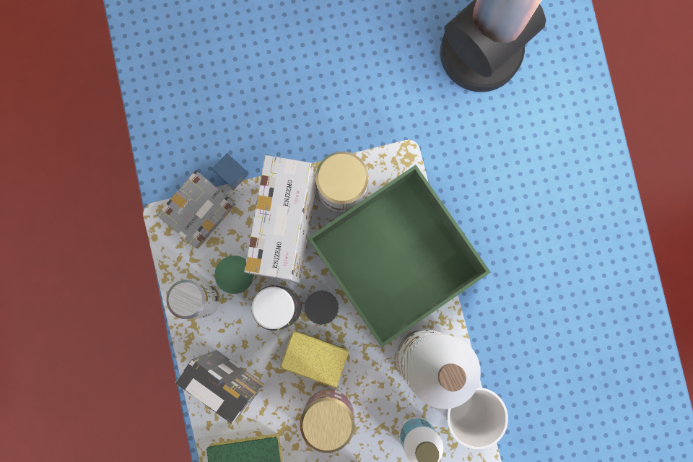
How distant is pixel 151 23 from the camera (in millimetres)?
1255

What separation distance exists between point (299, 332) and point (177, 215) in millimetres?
250

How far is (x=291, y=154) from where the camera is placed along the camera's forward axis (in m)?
1.238

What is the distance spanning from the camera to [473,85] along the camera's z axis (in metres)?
1.216

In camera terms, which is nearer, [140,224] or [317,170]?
[317,170]

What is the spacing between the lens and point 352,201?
1124 millimetres

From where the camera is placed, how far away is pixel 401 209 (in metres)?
1.227

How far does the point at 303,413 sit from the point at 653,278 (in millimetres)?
564

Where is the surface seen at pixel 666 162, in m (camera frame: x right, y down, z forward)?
(0.861, -0.185, 2.180)

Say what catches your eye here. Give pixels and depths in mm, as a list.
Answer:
- box (281, 219): 1032 mm
- can (341, 180): 1122 mm

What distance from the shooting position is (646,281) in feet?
4.008

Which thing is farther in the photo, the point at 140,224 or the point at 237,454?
the point at 140,224

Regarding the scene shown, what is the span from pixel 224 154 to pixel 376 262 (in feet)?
0.932

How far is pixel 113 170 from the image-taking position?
217.6 centimetres

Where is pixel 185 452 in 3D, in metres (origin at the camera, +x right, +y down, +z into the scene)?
(-0.418, 0.576, 2.111)

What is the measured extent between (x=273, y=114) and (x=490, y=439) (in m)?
0.575

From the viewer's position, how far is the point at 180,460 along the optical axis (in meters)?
2.109

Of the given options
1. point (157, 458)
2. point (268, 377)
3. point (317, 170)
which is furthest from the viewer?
point (157, 458)
